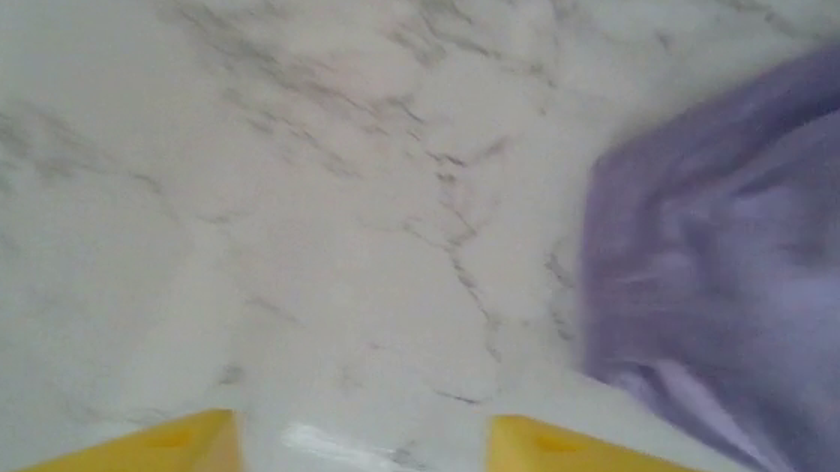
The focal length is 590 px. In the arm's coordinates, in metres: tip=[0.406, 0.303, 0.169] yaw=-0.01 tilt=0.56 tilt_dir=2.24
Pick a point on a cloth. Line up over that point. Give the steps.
Cloth: pixel (711, 253)
Going straight down, the gripper lands at: (500, 308)
Offset right in the picture ≈ 0.069 m
Offset up in the picture ≈ 0.023 m
Picture right, in the arm's axes = (cos(yaw), sin(yaw)) = (cos(-0.01), sin(-0.01)) = (1.000, -0.010)
Picture up, in the arm's axes = (-sin(yaw), cos(yaw)) = (0.010, 1.000)
Move = offset right × picture right + offset up × picture up = 0.069 × (1.000, -0.010) + 0.023 × (0.010, 1.000) = (0.069, 0.022) m
Goal = tip + move = (0.406, 0.303) + (0.069, 0.022) = (0.475, 0.325) m
Distance to move = √(0.069² + 0.022²) = 0.072 m
Lined up already (within 0.02 m)? 0.072 ≥ 0.02, so no
